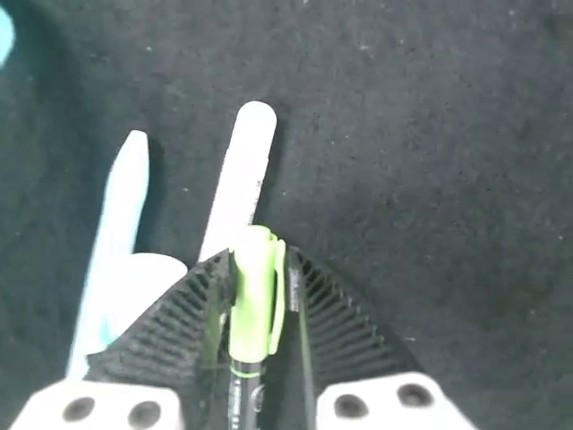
[INFO] which farther point column 391, row 143 or point column 357, row 342: point column 391, row 143
[INFO] point column 100, row 110 camera range (cm): 12.7
[INFO] distance between point column 357, row 342 and point column 50, row 294 (cm): 10.9
